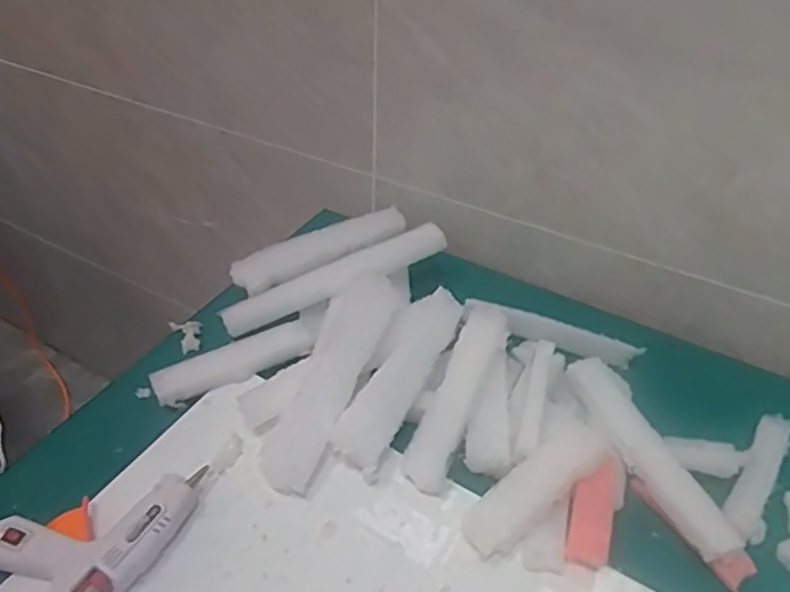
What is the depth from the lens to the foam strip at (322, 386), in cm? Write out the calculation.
Edge pixels: (383, 275), (272, 488)
Actual span across the line of sight ≈ 20.3 cm
Span in pixels = sqrt((383 - 272)^2 + (488 - 275)^2) = 240 px
Focal length ≈ 670 px
Depth = focal length * actual span / span in pixels = 670 * 20.3 / 240 = 56.7 cm
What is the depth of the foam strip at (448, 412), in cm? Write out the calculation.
Edge pixels: (494, 308), (415, 487)
Actual span across the line of sight ≈ 16.3 cm
Span in pixels = sqrt((494 - 415)^2 + (487 - 308)^2) = 196 px
Depth = focal length * actual span / span in pixels = 670 * 16.3 / 196 = 55.7 cm
